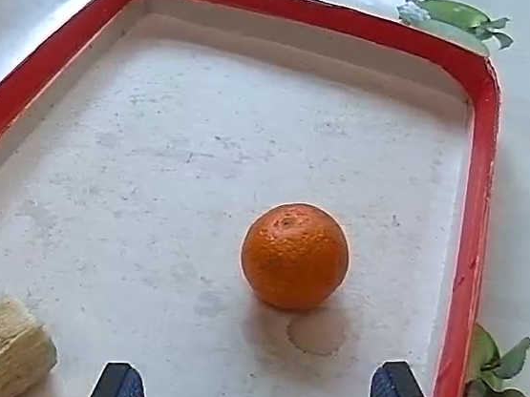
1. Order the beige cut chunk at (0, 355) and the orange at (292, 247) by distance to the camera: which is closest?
the beige cut chunk
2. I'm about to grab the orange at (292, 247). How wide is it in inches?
~1.4 in
